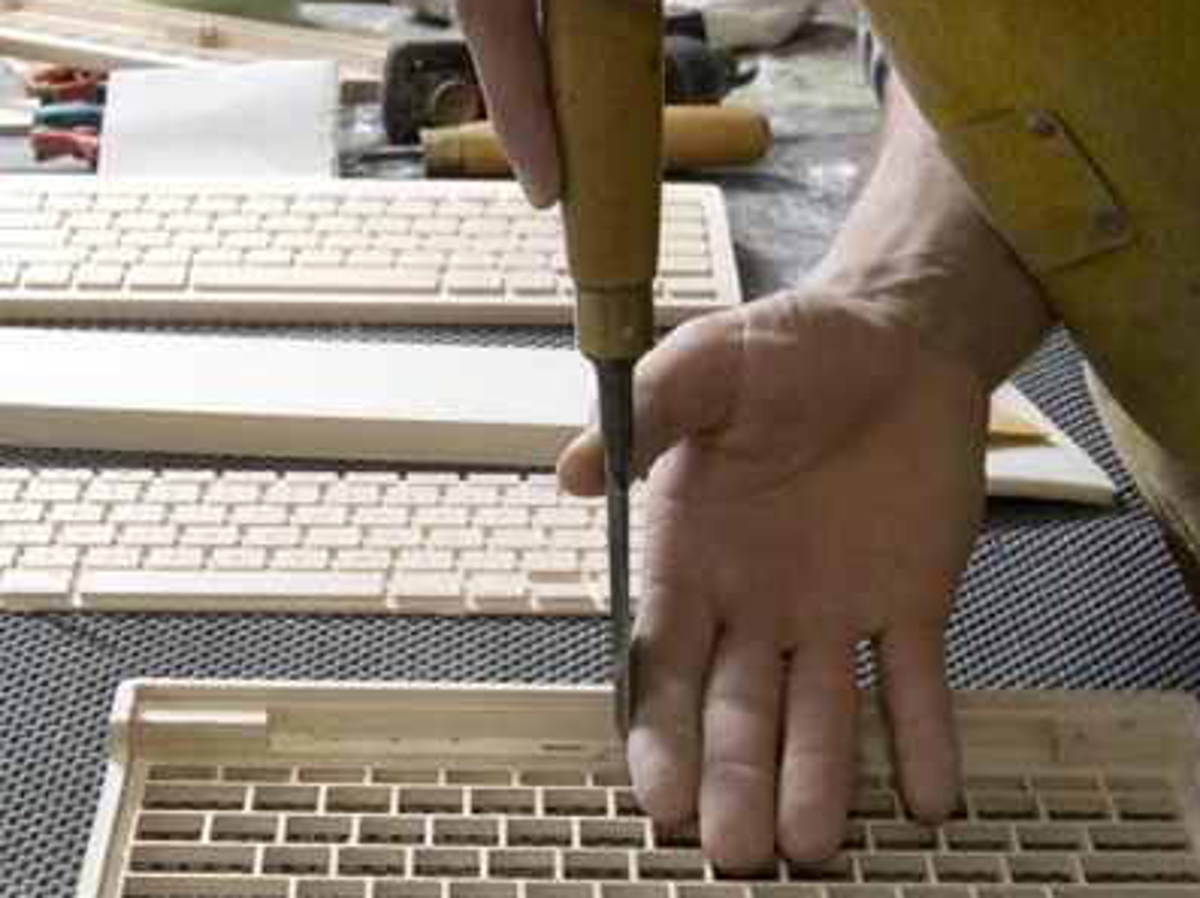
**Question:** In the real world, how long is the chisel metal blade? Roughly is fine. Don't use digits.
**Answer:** ten centimetres

